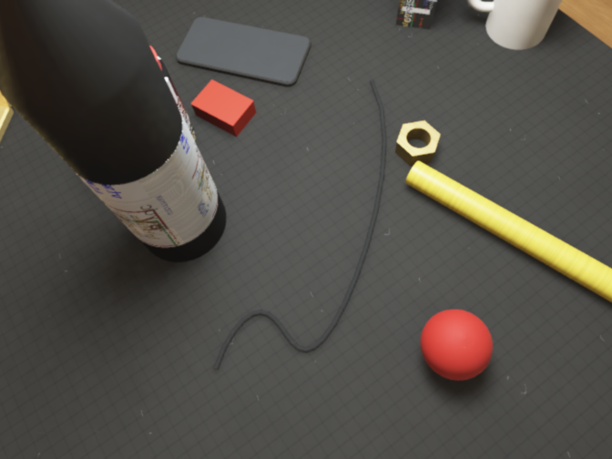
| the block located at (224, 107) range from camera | 528 millimetres. |
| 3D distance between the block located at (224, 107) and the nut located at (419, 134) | 208 millimetres. |
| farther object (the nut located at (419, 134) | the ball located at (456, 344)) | The nut. |
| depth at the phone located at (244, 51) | 575 millimetres. |
